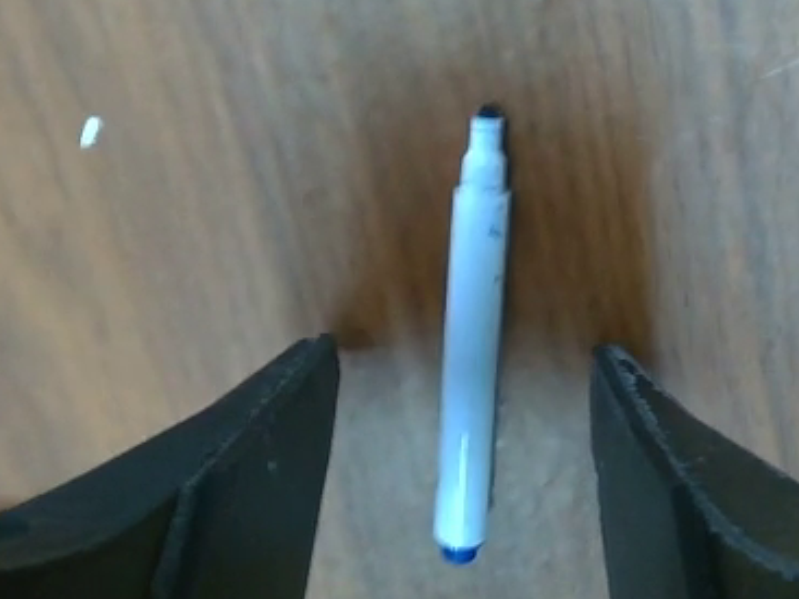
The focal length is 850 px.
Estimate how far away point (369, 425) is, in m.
0.16
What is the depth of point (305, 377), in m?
0.12
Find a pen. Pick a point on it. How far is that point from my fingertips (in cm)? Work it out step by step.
Where the fingertips would meet: pixel (461, 363), depth ≈ 14.8 cm
Pen: pixel (482, 194), depth ≈ 13.8 cm
Ahead = object depth - fingertip depth = 13.8 - 14.8 = -1.0 cm
Right of the fingertips ≈ 0.4 cm
Down from the fingertips ≈ -2.9 cm
Total distance = sqrt(ahead^2 + right^2 + down^2) = sqrt((-1.0)^2 + 0.4^2 + (-2.9)^2) = 3.1 cm
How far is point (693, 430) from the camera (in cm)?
10.6
